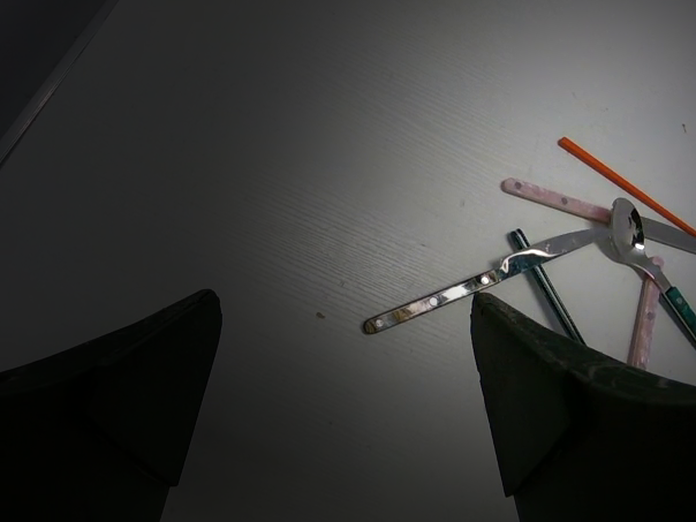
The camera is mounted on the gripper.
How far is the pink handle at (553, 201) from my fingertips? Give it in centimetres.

Something like 31.1 cm.

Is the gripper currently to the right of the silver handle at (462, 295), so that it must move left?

nope

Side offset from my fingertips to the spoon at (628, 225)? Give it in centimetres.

I'd say 23.5 cm right.

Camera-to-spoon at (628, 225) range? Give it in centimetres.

Looks like 38.6 cm.

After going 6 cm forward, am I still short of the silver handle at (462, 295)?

yep

